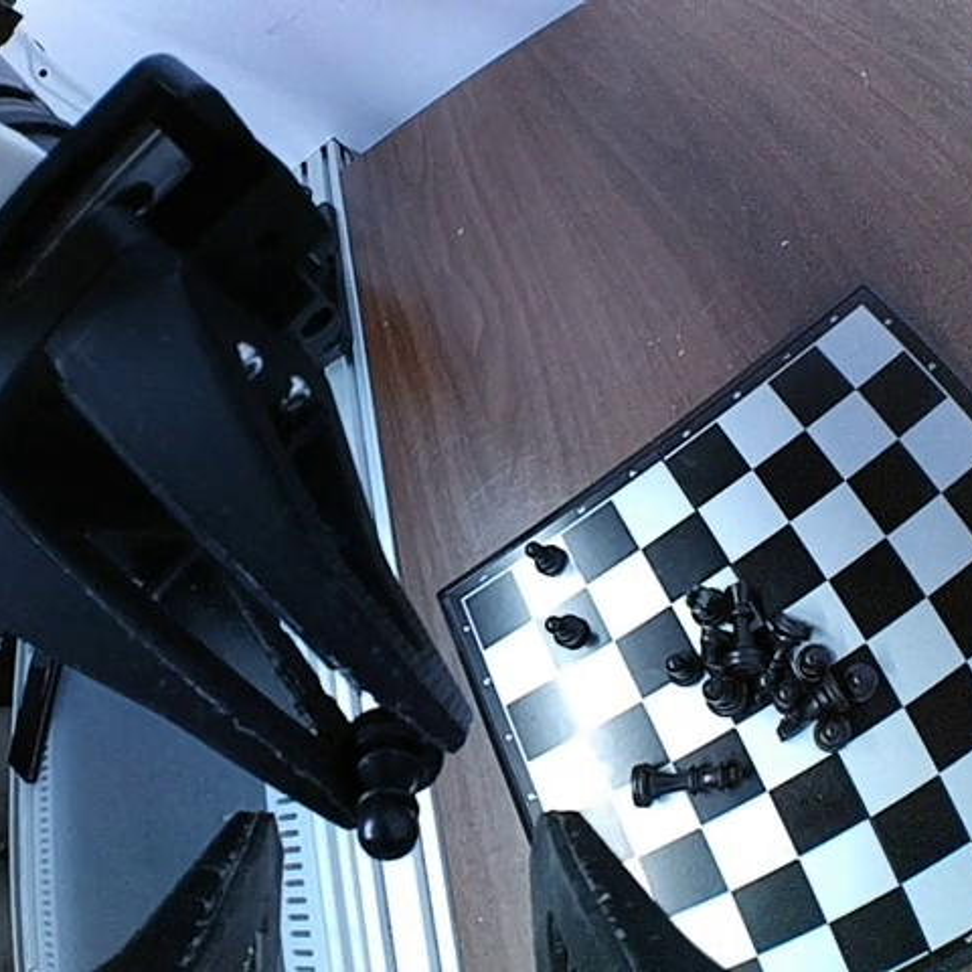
| the board at pixel 845,480 left/right of gripper | Right. |
| axial distance tip to the board at pixel 845,480 | 17 centimetres. |
| the small glossy black pawn at pixel 549,557 depth along approach from the gripper tips | 22 centimetres. |
| end effector lateral offset to the small glossy black pawn at pixel 549,557 | Right by 7 centimetres. |
